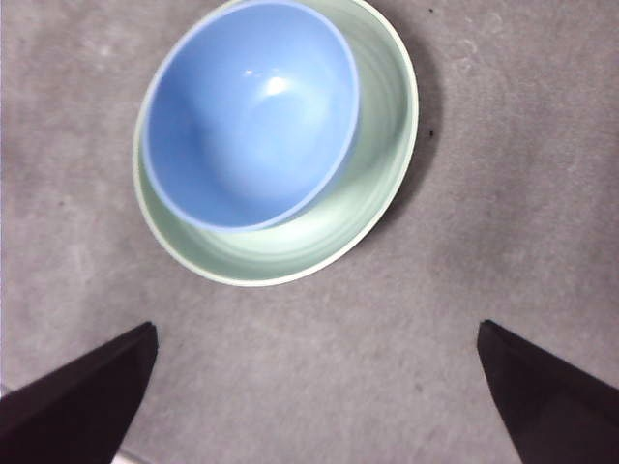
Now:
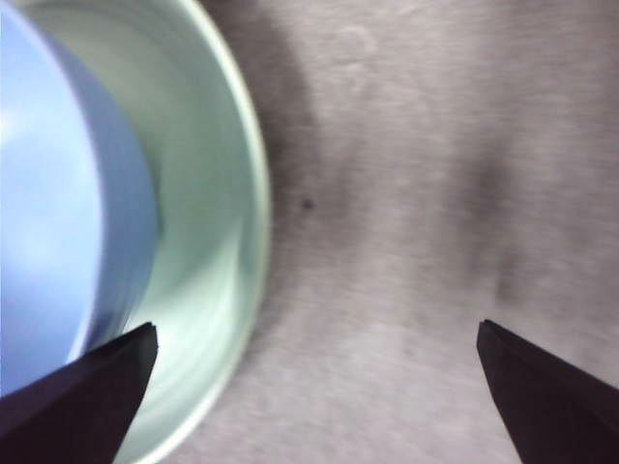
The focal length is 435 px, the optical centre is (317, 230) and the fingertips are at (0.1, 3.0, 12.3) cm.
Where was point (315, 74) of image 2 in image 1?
[442, 64]
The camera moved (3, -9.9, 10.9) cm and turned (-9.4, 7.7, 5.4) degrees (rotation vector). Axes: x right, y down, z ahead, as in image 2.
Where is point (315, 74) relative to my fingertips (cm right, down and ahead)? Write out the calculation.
Match in image 1: (442, 64)
Lens distortion: small
Without the rotation = (442, 64) rotated by (9.4, -7.7, -5.4) degrees = (368, -27)
Parallax in y = -27 - 74 = -101 px
Pixels from centre = -27 - 230 = -257 px
Depth = (focal length * move down - pixels from centre * move ahead) / parallax = (435 * (-9.9) - (-257) * 10.9) / (-101) = (-4306.5 - (-2801.3)) / (-101) = -1505.2 / (-101) = 14.9 cm
Right of the camera = (x - centre x) * depth / focal length = (315 - 317) * 14.9 / 435 = -0.1 cm
Down from the camera = (y - centre y) * depth / focal length = (74 - 230) * 14.9 / 435 = -5.3 cm
Offset = (right, down, depth) - fingertips = (-0.1, -5.3, 14.9) - (0.1, 3.0, 12.3) = (-0.2, -8.3, 2.6) cm
Would closing now pinch that exact spot? no
